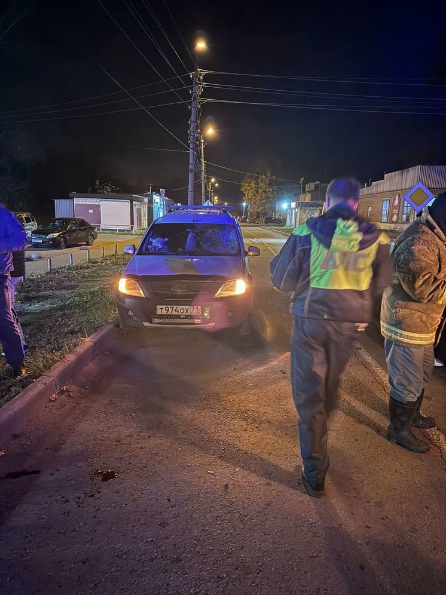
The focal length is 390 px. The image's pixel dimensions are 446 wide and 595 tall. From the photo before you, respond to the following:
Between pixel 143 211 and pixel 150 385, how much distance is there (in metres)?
39.2

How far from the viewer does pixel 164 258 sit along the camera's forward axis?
5.57m

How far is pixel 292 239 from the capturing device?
2.52 meters

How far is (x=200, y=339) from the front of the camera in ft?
18.6

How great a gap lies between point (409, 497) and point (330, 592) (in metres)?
0.98

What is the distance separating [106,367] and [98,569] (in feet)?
9.11

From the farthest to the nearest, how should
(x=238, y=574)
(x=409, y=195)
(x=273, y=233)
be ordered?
1. (x=273, y=233)
2. (x=409, y=195)
3. (x=238, y=574)

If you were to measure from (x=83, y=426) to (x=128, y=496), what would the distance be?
103 cm

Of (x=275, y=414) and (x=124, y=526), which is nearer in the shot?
(x=124, y=526)

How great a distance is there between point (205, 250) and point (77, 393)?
2.85 m

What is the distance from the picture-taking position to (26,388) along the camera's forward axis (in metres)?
3.69

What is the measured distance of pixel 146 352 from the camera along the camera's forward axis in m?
5.09

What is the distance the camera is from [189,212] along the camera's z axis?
7.20m

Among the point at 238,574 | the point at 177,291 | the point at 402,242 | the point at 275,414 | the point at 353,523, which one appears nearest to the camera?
the point at 238,574

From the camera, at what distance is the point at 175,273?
16.4 feet

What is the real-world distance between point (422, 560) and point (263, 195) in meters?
74.5

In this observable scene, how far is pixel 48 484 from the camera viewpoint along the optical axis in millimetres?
2592

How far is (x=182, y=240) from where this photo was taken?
6219 mm

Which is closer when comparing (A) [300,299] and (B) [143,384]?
(A) [300,299]

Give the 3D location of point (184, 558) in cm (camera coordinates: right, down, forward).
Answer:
(-20, 136, 203)

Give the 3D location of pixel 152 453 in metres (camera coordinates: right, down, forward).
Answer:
(-0.53, 1.17, 2.94)

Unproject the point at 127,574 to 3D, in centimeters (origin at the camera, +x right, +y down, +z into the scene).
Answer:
(-47, 137, 193)

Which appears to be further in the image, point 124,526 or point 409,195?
point 409,195
